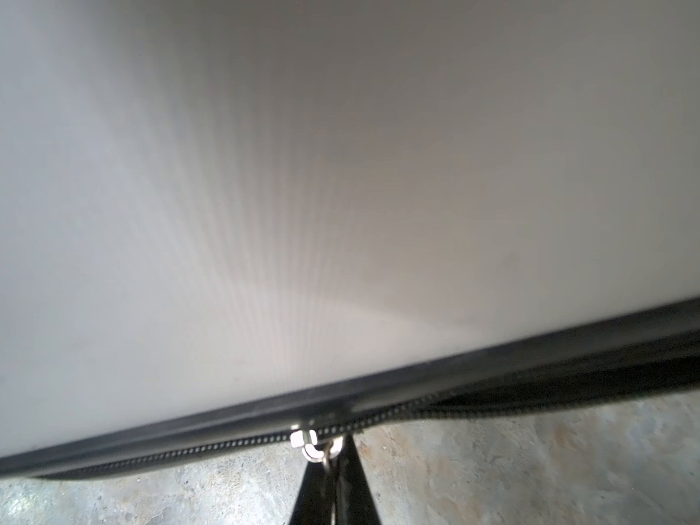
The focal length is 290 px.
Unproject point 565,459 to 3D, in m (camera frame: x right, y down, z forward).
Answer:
(0.110, 0.095, 0.155)

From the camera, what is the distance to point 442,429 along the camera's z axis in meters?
0.169

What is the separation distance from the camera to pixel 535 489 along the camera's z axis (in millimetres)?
151

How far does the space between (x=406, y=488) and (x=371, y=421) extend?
4.48 inches

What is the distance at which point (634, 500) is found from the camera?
144 mm

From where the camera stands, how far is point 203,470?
17.8 centimetres

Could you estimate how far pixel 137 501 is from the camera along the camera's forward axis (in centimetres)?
17.6

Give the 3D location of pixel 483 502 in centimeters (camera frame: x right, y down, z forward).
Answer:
(6.9, 11.6, 15.1)

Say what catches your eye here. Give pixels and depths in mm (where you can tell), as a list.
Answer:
- slider (305,443): 77 mm
- zip teeth (194,449)

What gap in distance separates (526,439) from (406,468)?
66 mm

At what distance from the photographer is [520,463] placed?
0.514 ft

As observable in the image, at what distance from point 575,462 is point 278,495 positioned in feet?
0.530

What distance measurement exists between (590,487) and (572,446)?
17mm

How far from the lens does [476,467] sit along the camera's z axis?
6.23 inches

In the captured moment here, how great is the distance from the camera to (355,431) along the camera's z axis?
79mm
